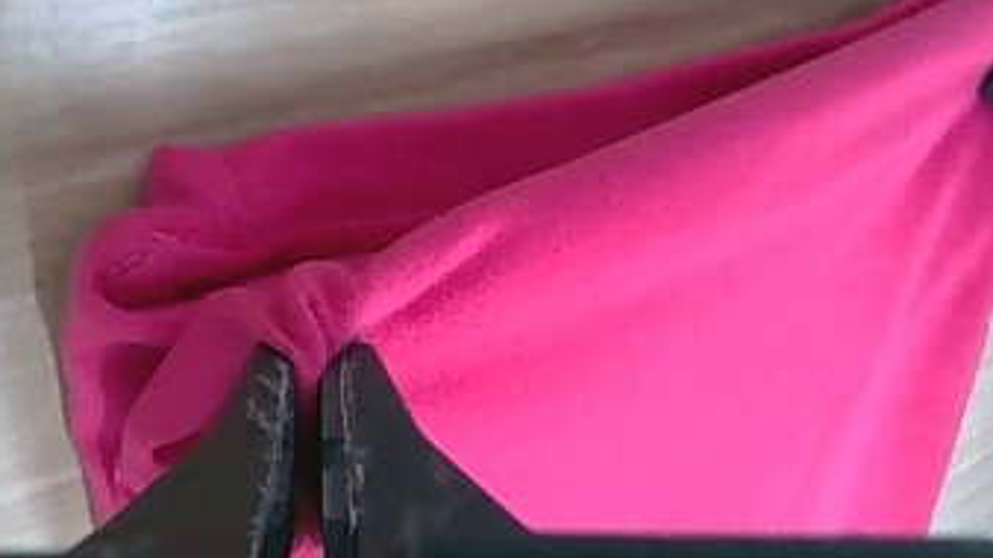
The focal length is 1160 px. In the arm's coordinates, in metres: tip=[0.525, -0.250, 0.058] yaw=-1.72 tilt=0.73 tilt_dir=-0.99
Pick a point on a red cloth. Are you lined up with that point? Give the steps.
Red cloth: at (677, 301)
Where the gripper would land if lowered vertically: (243, 295)
Gap right in the picture ≈ 0.088 m
Gap up in the picture ≈ -0.024 m
Picture right, in the arm's axes = (cos(yaw), sin(yaw)) = (cos(-1.72), sin(-1.72)) = (-0.149, -0.989)
Picture up, in the arm's axes = (-sin(yaw), cos(yaw)) = (0.989, -0.149)
Move = gap right * picture right + gap up * picture up = 0.088 * (-0.149, -0.989) + (-0.024) * (0.989, -0.149) = (-0.037, -0.083) m
New position = tip + move = (0.525, -0.250) + (-0.037, -0.083) = (0.488, -0.333) m
Distance to move = sqrt((-0.037)^2 + (-0.083)^2) = 0.091 m
Lined up (within 0.02 m)? 0.091 >= 0.02, so no
